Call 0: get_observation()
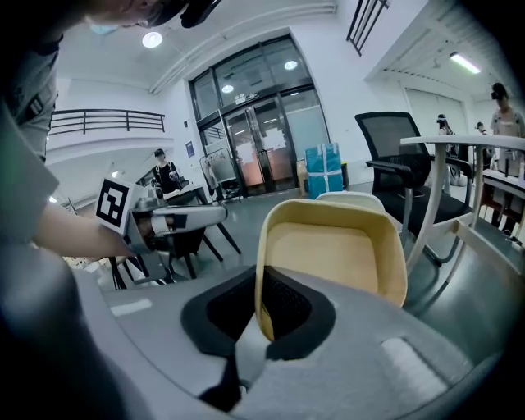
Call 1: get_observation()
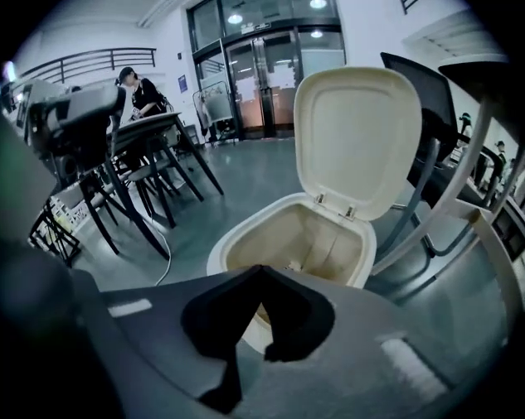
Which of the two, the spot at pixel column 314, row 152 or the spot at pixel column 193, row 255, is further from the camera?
The spot at pixel column 193, row 255.

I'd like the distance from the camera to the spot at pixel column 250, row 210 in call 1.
0.93 meters.

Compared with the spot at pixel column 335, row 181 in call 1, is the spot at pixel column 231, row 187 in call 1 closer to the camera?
Nope.

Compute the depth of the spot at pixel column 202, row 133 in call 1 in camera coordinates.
2.81 meters.

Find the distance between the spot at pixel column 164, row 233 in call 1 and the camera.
0.84 meters.

